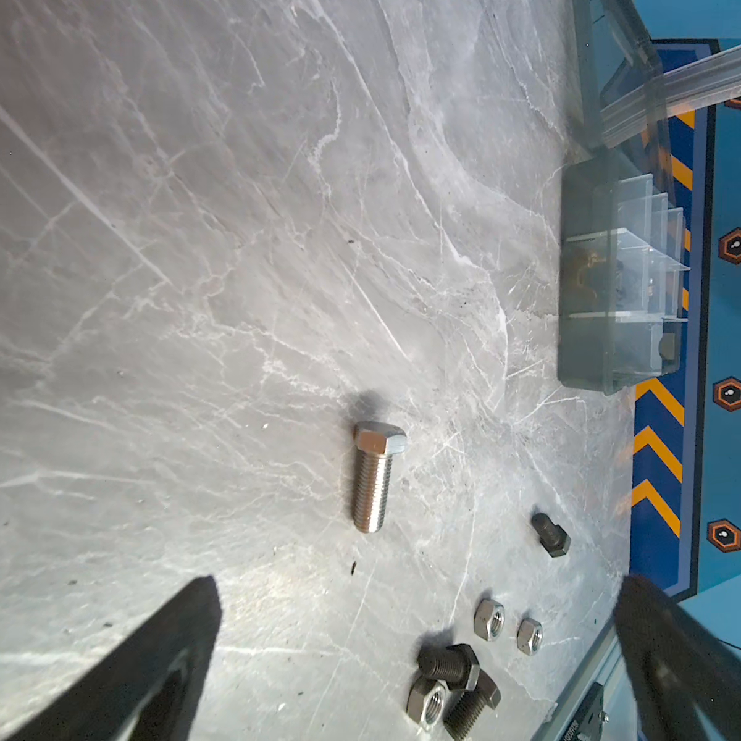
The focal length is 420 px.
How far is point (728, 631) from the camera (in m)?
0.62
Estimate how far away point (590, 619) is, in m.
0.50
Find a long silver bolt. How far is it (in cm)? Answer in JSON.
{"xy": [379, 438], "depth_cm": 20.1}
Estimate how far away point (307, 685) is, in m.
0.20
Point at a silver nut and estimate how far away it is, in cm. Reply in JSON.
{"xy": [428, 693], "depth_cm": 25.5}
